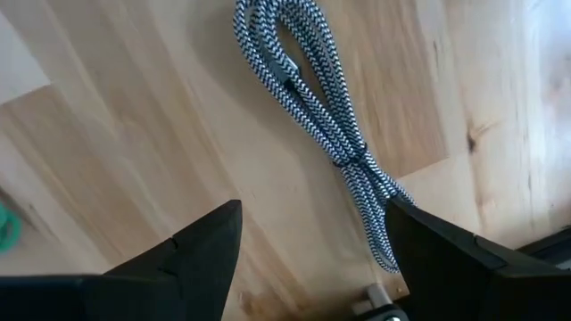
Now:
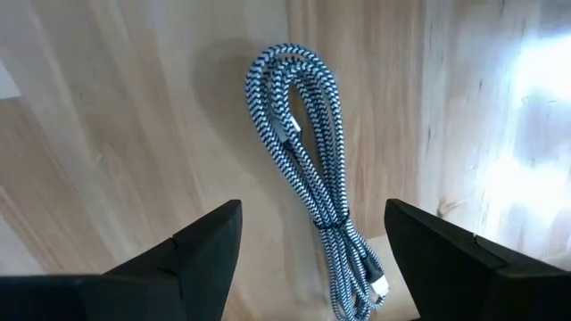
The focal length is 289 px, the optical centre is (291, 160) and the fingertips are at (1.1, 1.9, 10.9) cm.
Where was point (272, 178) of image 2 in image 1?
[284, 124]
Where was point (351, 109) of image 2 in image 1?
[346, 37]
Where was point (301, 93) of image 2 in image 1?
[290, 29]
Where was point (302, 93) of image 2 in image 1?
[291, 28]
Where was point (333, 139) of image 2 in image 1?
[331, 68]
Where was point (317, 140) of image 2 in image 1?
[316, 74]
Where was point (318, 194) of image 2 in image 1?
[329, 129]
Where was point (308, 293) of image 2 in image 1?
[347, 247]
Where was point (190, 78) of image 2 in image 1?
[186, 35]
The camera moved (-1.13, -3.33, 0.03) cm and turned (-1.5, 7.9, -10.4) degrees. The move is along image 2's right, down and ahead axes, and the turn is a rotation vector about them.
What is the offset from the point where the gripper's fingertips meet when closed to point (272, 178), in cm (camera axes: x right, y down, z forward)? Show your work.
Same point in image 1: (284, 124)
Lens distortion: small
Corrected for the turn = (284, 124) rotated by (1.5, -7.9, 10.4) degrees = (251, 112)
Shift in y = 112 - 178 = -66 px
Pixels from centre = 112 - 160 = -48 px
Depth = (focal length * move down - pixels from centre * move ahead) / shift = (289 * (-3.33) - (-48) * 0.03) / (-66) = (-962.37 - (-1.44)) / (-66) = -960.93 / (-66) = 14.6 cm
Right of the camera = (x - centre x) * depth / focal length = (272 - 291) * 14.6 / 289 = -1.0 cm
Down from the camera = (y - centre y) * depth / focal length = (178 - 160) * 14.6 / 289 = 0.9 cm
Offset = (right, down, depth) - fingertips = (-1.0, 0.9, 14.6) - (1.1, 1.9, 10.9) = (-2.1, -1.0, 3.7) cm
Is that point where the fingertips would close? no
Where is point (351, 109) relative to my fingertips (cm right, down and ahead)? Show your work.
Same point in image 1: (346, 37)
Lens distortion: small
Corrected for the turn = (346, 37) rotated by (1.5, -7.9, 10.4) degrees = (328, 39)
Shift in y = 39 - 109 = -70 px
Pixels from centre = 39 - 160 = -121 px
Depth = (focal length * move down - pixels from centre * move ahead) / shift = (289 * (-3.33) - (-121) * 0.03) / (-70) = (-962.37 - (-3.63)) / (-70) = -958.74 / (-70) = 13.7 cm
Right of the camera = (x - centre x) * depth / focal length = (351 - 291) * 13.7 / 289 = 2.8 cm
Down from the camera = (y - centre y) * depth / focal length = (109 - 160) * 13.7 / 289 = -2.4 cm
Offset = (right, down, depth) - fingertips = (2.8, -2.4, 13.7) - (1.1, 1.9, 10.9) = (1.7, -4.3, 2.8) cm
Is that point where the fingertips would close? no
